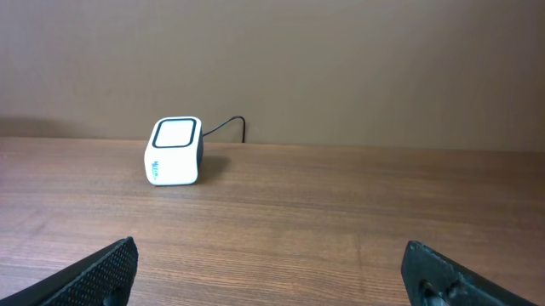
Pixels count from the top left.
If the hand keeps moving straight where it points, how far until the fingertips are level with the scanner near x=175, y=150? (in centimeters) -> 35.2 centimeters
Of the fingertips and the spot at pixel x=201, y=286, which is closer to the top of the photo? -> the fingertips
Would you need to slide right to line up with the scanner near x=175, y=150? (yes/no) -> no
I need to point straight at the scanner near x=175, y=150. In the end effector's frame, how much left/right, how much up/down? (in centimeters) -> 16.1 centimeters left, 12.0 centimeters down
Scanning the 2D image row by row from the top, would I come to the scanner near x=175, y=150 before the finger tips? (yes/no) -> yes
